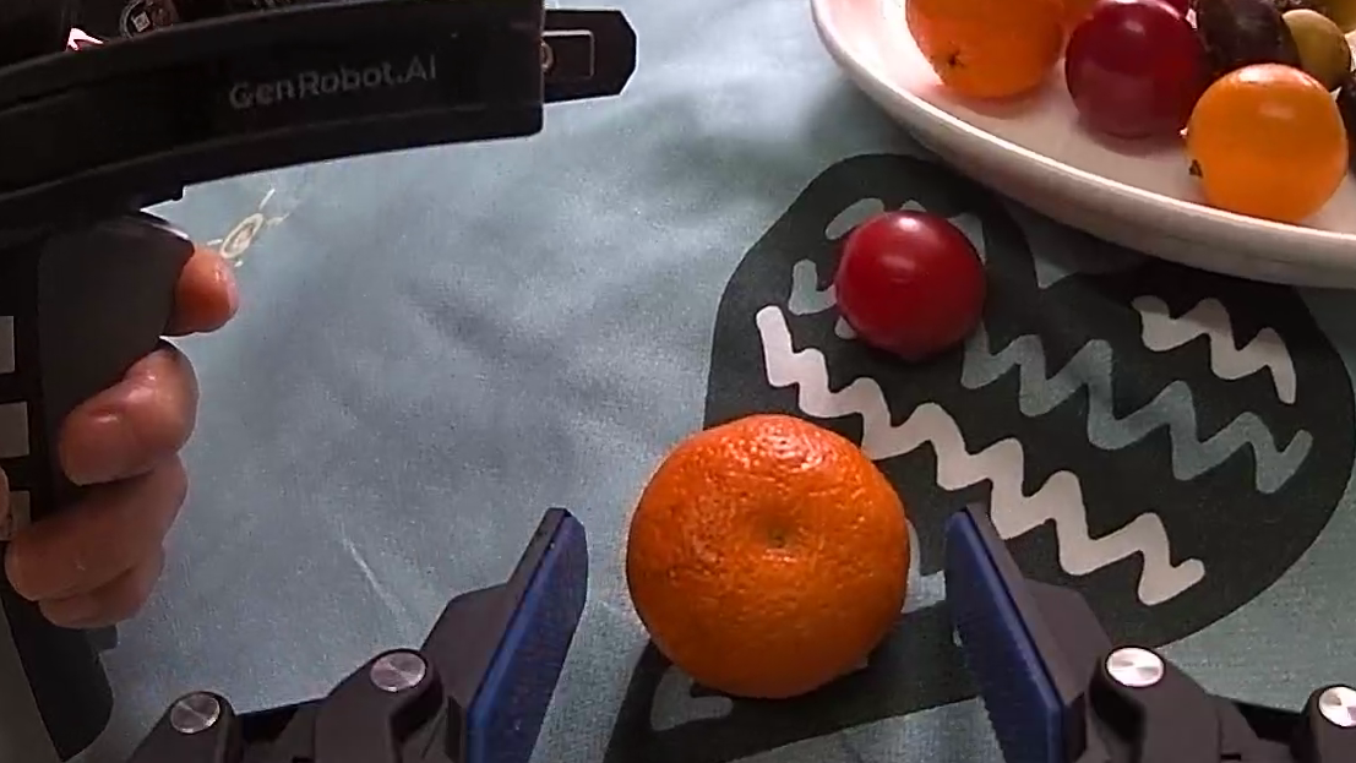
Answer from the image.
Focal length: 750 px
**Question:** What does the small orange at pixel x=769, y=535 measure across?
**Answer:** about 4.3 centimetres

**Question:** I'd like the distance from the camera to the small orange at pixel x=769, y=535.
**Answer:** about 10.5 centimetres

